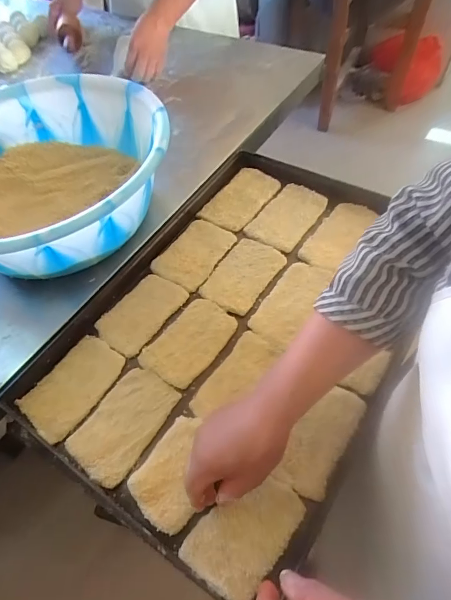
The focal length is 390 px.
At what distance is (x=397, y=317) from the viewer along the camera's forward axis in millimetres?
363

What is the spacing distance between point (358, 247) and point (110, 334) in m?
0.362

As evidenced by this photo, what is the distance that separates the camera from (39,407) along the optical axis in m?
0.500

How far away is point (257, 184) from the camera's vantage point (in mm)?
720

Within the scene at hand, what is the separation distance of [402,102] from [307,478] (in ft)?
7.169

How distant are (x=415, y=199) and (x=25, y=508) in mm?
1396

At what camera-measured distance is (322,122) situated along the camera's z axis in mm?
1910

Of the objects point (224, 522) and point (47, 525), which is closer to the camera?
point (224, 522)

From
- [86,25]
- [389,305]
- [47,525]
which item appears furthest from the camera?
[47,525]

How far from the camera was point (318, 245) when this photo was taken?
640mm

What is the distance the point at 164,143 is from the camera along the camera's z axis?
531mm

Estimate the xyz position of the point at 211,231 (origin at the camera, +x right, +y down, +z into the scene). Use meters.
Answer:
(-0.026, -0.116, 0.666)

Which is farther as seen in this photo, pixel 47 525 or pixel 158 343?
pixel 47 525

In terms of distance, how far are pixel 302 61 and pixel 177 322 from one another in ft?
2.288

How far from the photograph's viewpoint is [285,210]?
69.8 cm

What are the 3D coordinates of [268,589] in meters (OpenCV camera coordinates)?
(0.037, 0.256, 0.335)

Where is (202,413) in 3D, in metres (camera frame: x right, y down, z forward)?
(-0.031, 0.147, 0.493)

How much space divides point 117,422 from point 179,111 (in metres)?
0.637

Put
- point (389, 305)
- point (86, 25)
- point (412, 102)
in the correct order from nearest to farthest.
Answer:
point (389, 305)
point (86, 25)
point (412, 102)

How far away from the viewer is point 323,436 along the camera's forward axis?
18.58 inches

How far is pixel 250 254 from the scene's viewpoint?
638 millimetres

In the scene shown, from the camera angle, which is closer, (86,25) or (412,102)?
(86,25)

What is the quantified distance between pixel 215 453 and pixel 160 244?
0.383 meters
